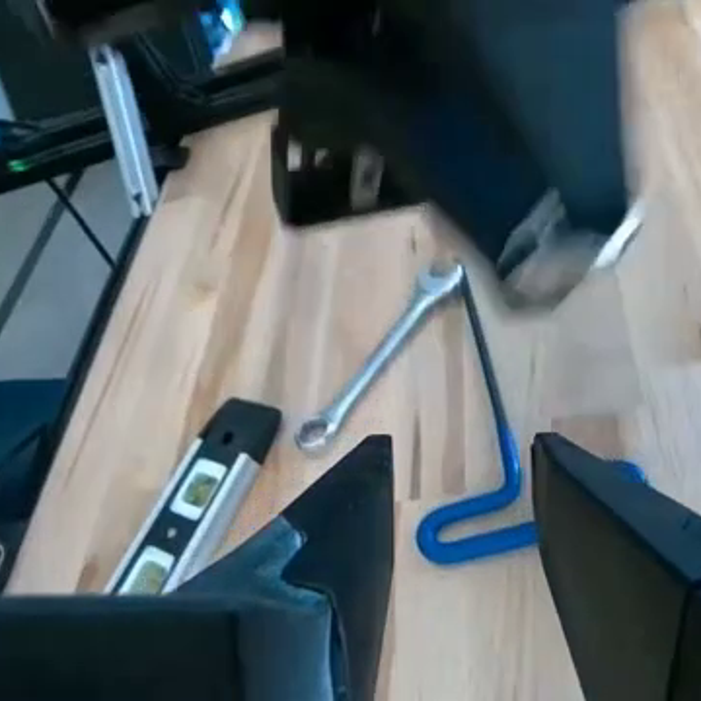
How far forward of the tool tip is the blue-handled bent key near x=435, y=534, along the tool axis (millimeters)? Format: JSON
Answer:
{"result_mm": 147}
What up/down adjustment of the end effector, in its own frame, centers it on the blue-handled bent key near x=435, y=534 (millimeters)? Format: JSON Use signs: + is down.
Answer:
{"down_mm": 124}
